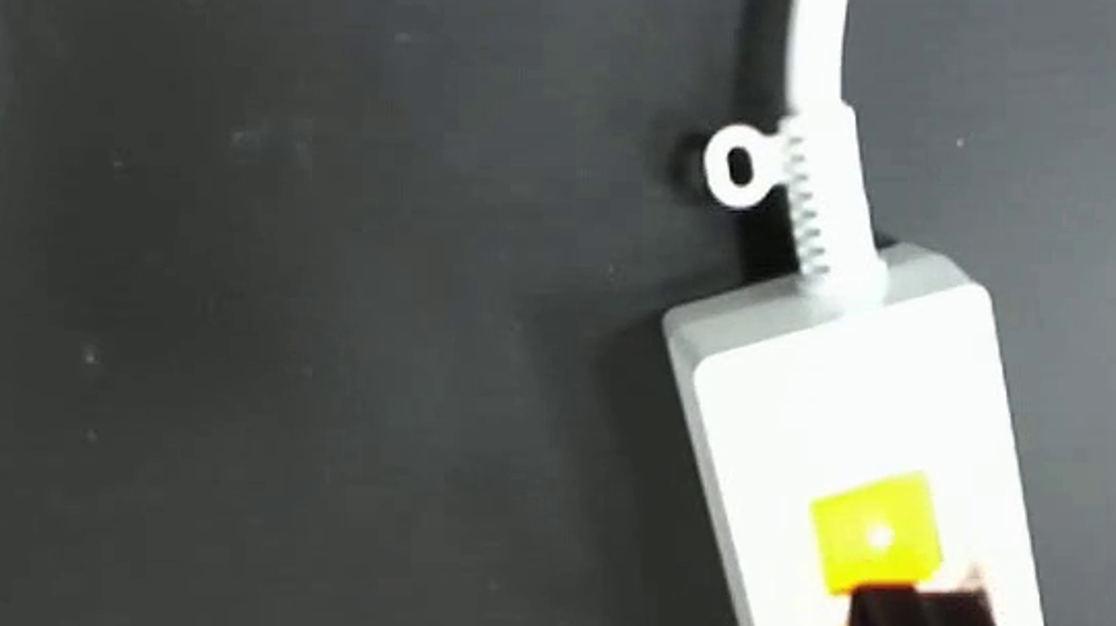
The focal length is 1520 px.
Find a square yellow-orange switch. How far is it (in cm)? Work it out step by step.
Location: (877, 519)
Edge pixels: (818, 547), (934, 524)
Apparent size = √((934 - 818)² + (547 - 524)²) = 118 px
Real size ≈ 2.0 cm
Distance from the camera = focal length × real size / apparent size = 1520 × 2.0 / 118 = 25.8 cm
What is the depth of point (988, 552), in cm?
25.6
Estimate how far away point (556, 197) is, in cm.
26.2
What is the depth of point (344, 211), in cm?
25.8
